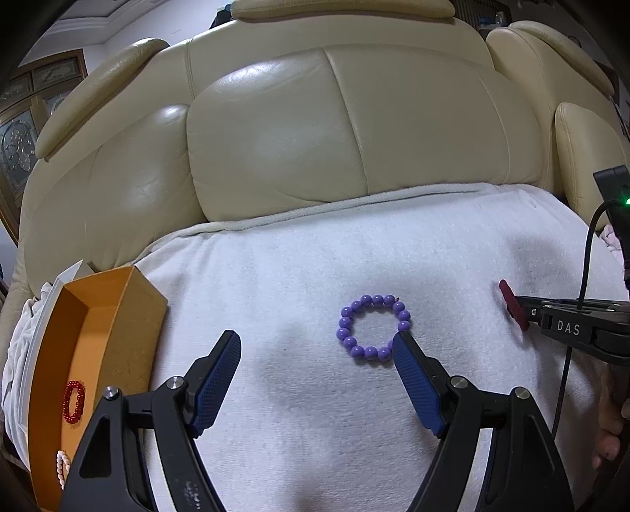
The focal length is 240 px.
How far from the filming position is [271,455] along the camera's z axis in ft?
0.398

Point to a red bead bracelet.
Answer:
[74, 401]

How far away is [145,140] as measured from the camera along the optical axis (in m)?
0.300

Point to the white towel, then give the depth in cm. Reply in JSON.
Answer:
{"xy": [276, 276], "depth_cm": 23.1}

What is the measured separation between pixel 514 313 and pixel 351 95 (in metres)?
0.303

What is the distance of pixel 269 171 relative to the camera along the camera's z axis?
0.290 metres

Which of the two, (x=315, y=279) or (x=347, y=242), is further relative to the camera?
(x=347, y=242)

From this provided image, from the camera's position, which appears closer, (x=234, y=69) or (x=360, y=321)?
(x=360, y=321)

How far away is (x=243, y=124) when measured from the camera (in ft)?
0.916

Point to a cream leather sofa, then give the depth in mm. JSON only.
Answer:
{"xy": [315, 118], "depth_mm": 262}

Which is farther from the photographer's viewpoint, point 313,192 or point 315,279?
point 313,192

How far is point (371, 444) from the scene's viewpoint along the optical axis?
117 mm

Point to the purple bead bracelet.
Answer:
(373, 327)

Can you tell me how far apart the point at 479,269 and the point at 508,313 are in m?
0.052

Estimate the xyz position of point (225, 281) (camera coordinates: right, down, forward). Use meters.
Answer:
(-0.093, 0.012, 0.240)

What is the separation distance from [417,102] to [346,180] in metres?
0.158

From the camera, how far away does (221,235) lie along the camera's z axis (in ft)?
1.005

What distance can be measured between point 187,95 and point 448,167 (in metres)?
0.491

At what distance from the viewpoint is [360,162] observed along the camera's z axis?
0.275 m

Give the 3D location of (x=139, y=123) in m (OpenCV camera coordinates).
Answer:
(-0.342, -0.288, 0.313)

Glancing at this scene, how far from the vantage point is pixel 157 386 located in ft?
0.547
